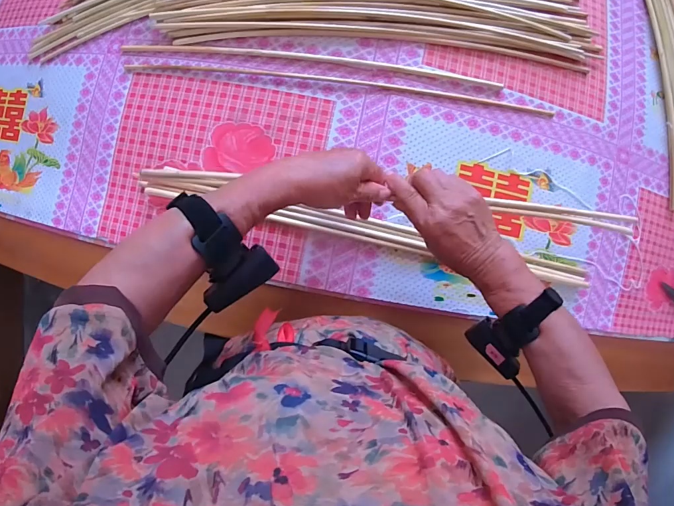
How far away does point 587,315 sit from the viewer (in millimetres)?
526

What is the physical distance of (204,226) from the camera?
30.3 centimetres

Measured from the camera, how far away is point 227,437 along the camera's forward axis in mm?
191

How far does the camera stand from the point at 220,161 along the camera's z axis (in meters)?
0.497

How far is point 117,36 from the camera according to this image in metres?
0.468

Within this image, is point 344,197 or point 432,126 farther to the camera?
point 432,126

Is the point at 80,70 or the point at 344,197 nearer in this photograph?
the point at 344,197

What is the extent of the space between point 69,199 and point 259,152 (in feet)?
0.980

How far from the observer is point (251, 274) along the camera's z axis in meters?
0.350

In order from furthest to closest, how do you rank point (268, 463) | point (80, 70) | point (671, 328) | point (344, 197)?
point (671, 328) → point (80, 70) → point (344, 197) → point (268, 463)

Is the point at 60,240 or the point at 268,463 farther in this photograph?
the point at 60,240

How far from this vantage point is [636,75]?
18.89 inches

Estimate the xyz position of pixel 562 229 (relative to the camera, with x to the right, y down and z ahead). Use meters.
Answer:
(0.311, -0.030, 0.504)

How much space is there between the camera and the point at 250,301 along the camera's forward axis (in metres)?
0.537

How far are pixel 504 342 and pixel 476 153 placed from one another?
247 mm

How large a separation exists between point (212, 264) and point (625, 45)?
67.9 cm

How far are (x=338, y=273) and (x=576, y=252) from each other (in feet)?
1.108

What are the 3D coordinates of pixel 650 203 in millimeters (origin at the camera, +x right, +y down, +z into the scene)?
(499, -73, 506)

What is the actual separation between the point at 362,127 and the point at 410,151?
0.068 metres

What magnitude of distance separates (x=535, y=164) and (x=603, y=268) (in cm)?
19.4

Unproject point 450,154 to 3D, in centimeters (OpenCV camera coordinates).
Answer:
(14.4, -12.4, 49.5)

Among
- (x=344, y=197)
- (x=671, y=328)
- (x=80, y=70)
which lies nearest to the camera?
(x=344, y=197)

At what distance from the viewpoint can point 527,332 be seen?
1.157 feet
